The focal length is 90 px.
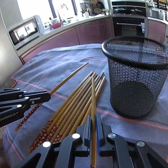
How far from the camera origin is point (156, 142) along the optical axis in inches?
3.31

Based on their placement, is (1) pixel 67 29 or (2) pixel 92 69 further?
(1) pixel 67 29

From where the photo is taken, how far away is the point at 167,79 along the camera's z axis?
151 millimetres

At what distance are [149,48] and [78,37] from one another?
3.772ft

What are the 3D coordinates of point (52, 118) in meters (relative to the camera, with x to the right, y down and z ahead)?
(-0.062, 0.065, 0.165)

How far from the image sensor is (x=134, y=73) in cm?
7.7

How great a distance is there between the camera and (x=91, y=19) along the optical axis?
1266mm

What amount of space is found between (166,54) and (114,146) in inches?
4.86

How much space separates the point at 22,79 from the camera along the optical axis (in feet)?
1.068

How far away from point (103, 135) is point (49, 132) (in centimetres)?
11.4

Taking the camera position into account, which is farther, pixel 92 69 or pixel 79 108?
pixel 92 69

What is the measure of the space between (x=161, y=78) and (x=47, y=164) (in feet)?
0.410

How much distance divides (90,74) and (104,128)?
161 millimetres

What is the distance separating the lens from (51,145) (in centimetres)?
5.9

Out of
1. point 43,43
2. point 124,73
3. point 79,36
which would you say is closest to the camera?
point 124,73

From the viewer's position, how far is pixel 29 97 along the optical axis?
0.148 m

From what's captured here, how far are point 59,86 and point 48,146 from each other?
0.149 metres

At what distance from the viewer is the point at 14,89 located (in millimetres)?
162

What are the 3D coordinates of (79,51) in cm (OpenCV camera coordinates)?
(-1.8, -12.9, 35.1)

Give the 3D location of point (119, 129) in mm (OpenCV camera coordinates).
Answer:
(53, 67, 120)

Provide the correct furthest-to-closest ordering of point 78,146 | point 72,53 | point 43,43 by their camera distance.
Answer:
point 43,43
point 72,53
point 78,146

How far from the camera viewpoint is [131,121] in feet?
0.405

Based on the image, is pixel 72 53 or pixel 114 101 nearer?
pixel 114 101
